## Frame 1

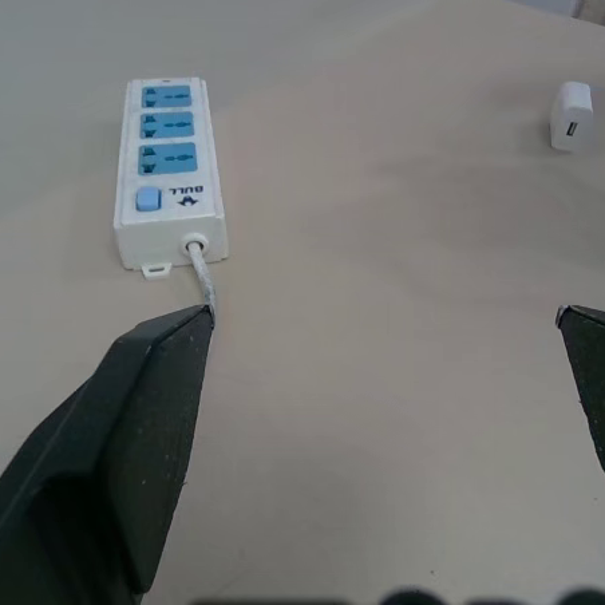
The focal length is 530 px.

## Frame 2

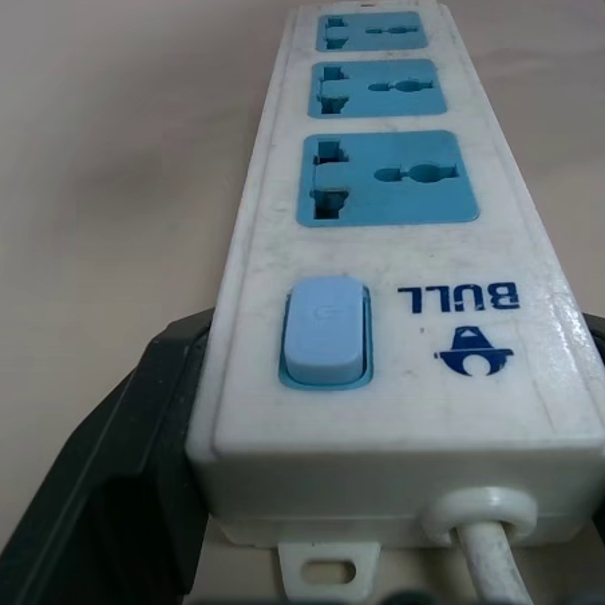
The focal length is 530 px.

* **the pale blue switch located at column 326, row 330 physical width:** 11 millimeters
